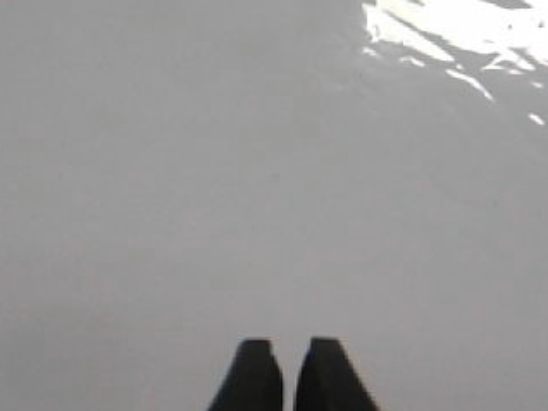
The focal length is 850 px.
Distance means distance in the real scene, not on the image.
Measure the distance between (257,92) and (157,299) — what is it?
68 millimetres

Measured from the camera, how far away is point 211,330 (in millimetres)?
243

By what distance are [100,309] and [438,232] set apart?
100 mm

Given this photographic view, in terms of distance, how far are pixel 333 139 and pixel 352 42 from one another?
0.031 m

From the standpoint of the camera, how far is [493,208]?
250 mm

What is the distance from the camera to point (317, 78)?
256mm

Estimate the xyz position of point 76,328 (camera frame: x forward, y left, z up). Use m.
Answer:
(0.243, 0.055, -0.034)

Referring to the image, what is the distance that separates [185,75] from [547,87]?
0.362ft

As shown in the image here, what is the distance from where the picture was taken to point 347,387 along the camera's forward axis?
0.098 metres

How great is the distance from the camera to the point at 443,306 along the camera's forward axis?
0.804 feet

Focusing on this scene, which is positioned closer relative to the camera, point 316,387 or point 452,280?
point 316,387

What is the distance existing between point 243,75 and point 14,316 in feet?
0.314

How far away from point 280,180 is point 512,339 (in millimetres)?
81

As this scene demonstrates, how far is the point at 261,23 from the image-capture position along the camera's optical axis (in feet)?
0.849

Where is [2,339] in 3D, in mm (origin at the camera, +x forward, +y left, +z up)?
(242, 75, -37)

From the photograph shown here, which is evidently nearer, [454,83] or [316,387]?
[316,387]

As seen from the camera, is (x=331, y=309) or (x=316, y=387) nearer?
(x=316, y=387)

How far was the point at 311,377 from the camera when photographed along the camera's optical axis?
102 mm

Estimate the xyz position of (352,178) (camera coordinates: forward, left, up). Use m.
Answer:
(0.251, -0.023, 0.008)

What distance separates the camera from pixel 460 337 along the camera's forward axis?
24.3 centimetres

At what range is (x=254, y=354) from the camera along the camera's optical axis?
10.7 cm
